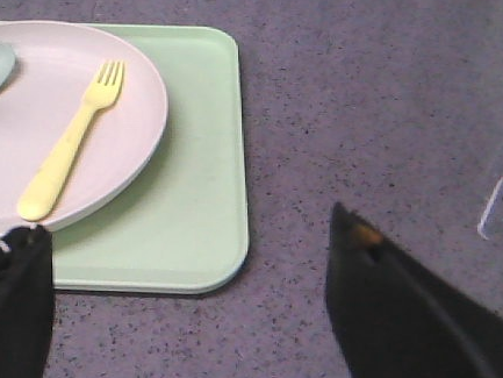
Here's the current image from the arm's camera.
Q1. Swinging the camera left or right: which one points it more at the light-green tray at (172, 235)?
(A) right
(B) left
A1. (B)

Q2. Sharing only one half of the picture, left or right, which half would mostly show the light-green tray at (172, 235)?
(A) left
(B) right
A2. (A)

